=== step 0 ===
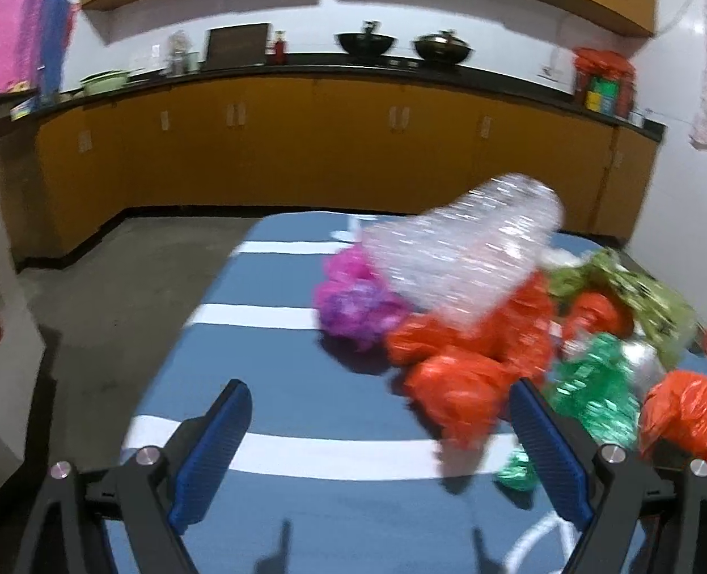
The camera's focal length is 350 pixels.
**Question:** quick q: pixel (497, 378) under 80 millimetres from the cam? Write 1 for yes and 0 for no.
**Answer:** 0

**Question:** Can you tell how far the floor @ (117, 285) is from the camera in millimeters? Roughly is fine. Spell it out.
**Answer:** one thousand two hundred four millimetres

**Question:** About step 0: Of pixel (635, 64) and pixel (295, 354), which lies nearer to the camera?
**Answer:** pixel (295, 354)

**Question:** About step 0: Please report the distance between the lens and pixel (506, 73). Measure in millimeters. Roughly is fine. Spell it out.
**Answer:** one thousand six hundred ninety-three millimetres

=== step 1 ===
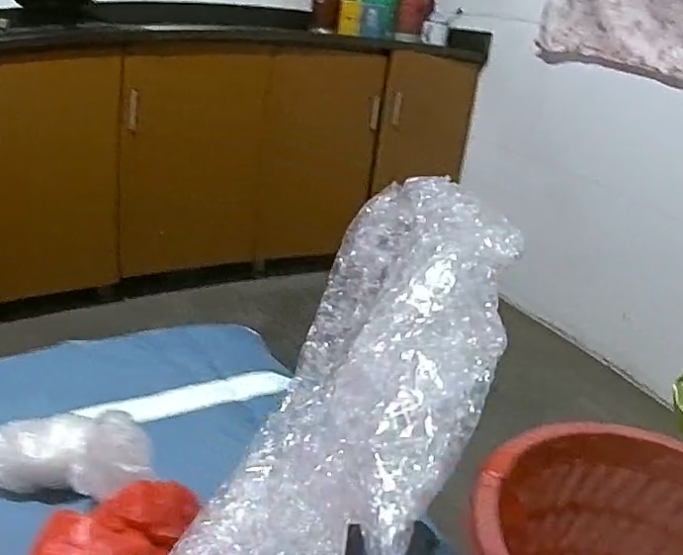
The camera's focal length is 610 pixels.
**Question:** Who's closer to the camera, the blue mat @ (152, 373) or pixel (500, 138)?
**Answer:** the blue mat @ (152, 373)

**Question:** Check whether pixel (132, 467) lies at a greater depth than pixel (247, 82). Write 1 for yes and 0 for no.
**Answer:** 0

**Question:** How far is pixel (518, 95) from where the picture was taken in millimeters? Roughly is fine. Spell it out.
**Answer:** one thousand eight hundred forty-six millimetres

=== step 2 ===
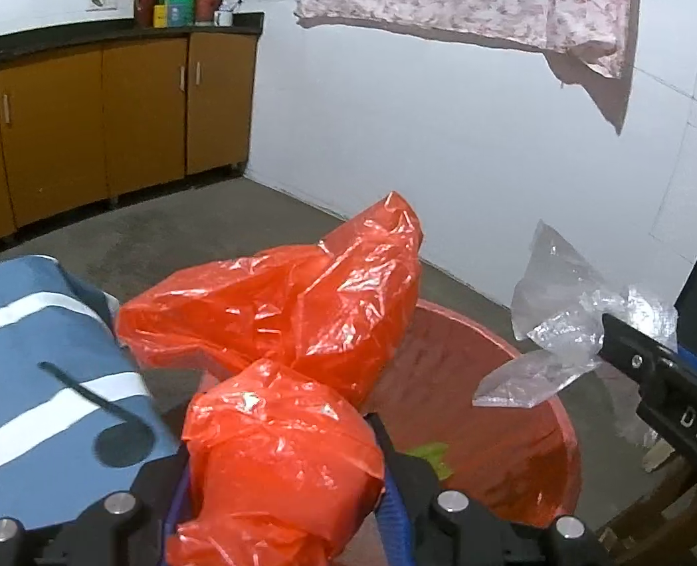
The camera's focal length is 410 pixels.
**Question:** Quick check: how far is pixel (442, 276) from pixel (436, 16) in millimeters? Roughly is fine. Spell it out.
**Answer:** nine hundred thirty-four millimetres

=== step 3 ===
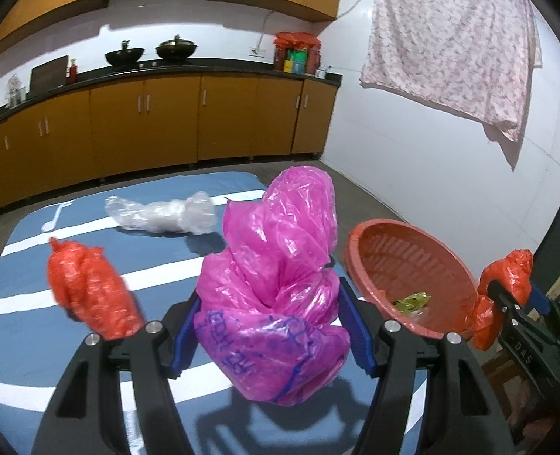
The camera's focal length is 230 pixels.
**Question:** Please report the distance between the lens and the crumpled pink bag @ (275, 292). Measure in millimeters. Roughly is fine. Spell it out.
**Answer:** ninety millimetres

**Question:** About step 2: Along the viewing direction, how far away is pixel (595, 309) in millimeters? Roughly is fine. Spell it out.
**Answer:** one hundred fifty-five millimetres

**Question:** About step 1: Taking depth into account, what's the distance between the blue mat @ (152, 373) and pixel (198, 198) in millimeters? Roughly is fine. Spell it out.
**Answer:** one thousand two hundred ninety-eight millimetres

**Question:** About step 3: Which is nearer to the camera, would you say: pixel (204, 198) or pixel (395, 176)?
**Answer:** pixel (204, 198)

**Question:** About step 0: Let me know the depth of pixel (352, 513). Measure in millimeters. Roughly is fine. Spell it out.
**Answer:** one hundred fifty-nine millimetres

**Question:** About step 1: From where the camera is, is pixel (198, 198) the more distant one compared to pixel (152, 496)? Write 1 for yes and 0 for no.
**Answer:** 1

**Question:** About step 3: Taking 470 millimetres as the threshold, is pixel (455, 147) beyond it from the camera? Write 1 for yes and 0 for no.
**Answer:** 1

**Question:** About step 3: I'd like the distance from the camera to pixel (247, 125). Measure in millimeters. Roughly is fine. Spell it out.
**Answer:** one thousand five hundred fifty-three millimetres

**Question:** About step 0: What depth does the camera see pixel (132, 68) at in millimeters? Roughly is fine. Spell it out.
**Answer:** one thousand six hundred sixty millimetres

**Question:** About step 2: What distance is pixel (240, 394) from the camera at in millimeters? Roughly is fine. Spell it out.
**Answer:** ninety-three millimetres

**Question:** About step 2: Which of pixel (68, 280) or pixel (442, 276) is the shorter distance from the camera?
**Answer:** pixel (68, 280)

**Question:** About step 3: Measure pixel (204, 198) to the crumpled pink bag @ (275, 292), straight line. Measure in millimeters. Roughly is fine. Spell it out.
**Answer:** one hundred eighty-seven millimetres

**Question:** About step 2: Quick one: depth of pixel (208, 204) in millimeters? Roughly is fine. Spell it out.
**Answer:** one thousand six hundred eighty-one millimetres

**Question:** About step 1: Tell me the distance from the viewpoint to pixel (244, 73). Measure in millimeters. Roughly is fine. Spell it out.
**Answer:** one thousand six hundred nine millimetres

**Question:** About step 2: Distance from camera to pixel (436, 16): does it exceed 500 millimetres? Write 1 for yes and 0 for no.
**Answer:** 1

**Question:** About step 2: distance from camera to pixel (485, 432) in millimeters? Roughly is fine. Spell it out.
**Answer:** three hundred forty-seven millimetres

